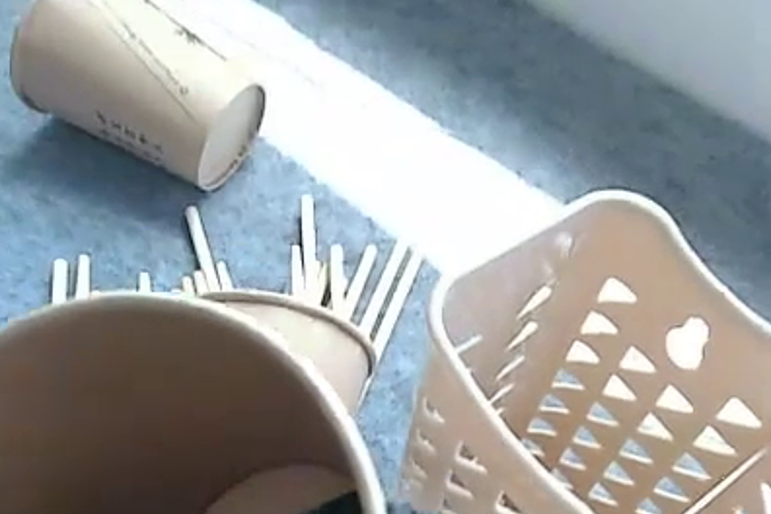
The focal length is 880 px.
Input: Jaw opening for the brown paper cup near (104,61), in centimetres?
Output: 5.9 centimetres
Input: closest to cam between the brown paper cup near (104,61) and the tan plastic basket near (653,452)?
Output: The tan plastic basket
